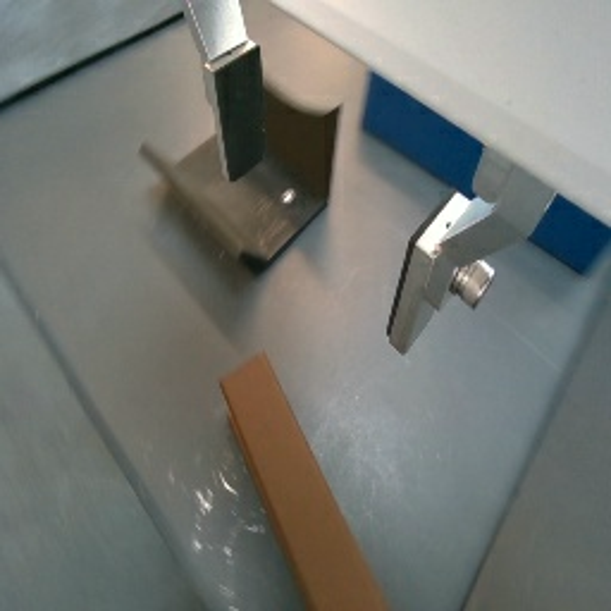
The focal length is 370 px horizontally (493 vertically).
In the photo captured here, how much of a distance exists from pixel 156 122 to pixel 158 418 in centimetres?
23.5

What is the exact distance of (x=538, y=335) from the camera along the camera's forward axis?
0.932 feet

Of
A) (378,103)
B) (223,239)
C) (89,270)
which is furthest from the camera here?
(378,103)

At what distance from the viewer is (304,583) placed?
16.5 cm

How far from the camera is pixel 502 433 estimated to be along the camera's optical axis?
249mm

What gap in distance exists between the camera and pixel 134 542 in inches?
7.57

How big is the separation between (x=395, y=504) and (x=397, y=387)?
0.060m

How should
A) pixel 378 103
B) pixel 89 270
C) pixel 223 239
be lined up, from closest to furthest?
pixel 223 239 < pixel 89 270 < pixel 378 103

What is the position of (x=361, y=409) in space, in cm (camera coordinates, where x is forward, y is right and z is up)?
(25.2, 4.3, -5.3)

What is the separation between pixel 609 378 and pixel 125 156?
406 mm

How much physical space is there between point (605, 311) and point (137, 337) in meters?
0.353

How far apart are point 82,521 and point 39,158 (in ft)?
0.894

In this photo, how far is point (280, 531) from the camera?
6.92 inches

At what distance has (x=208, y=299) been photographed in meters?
0.283

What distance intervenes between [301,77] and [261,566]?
1.206 ft

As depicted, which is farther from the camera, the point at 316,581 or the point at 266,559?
the point at 266,559

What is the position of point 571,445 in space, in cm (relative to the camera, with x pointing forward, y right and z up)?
(22.6, 16.7, -6.4)

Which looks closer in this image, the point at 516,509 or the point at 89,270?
the point at 516,509

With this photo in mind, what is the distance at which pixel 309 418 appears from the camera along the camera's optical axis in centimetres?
24.8

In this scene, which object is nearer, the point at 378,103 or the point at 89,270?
the point at 89,270

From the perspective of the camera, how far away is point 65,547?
172mm

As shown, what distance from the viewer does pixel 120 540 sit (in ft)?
0.620

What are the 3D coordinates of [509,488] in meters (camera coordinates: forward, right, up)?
(0.234, 0.134, -0.087)
